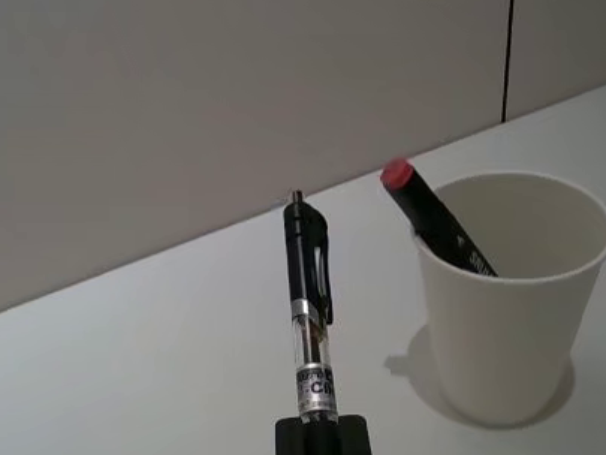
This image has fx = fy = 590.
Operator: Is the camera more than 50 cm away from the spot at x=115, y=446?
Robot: no
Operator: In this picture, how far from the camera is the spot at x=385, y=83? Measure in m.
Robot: The spot at x=385, y=83 sits about 0.503 m away.
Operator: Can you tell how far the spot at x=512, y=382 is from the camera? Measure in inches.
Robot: About 11.0 in.
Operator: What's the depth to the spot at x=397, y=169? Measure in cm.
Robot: It's 24.6 cm away.
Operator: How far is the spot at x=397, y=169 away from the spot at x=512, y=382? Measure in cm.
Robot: They're about 12.0 cm apart.
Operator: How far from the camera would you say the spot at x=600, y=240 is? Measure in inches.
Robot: The depth is 10.2 in.
